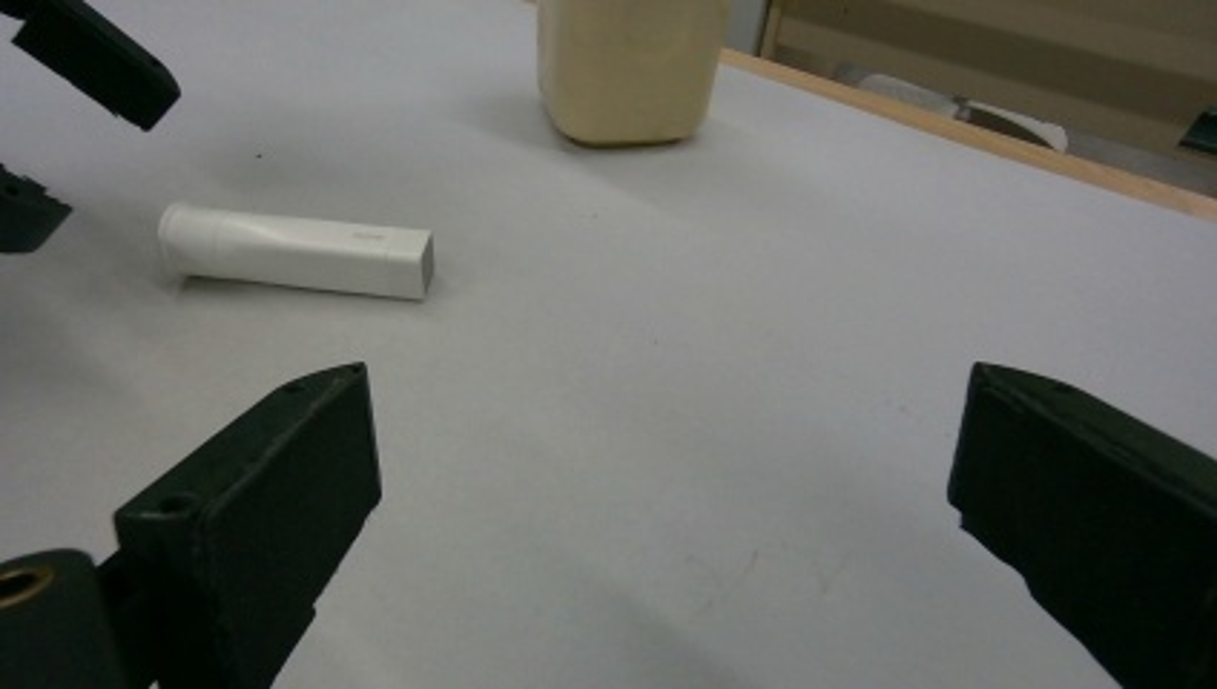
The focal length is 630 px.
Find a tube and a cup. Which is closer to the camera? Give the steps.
Tube: pixel (294, 251), depth ≈ 21.0 cm
Cup: pixel (632, 67), depth ≈ 28.5 cm
Compare the depths: 21.0 < 28.5
Answer: tube
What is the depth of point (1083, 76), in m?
1.121
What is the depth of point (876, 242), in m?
0.276
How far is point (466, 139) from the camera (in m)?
0.317
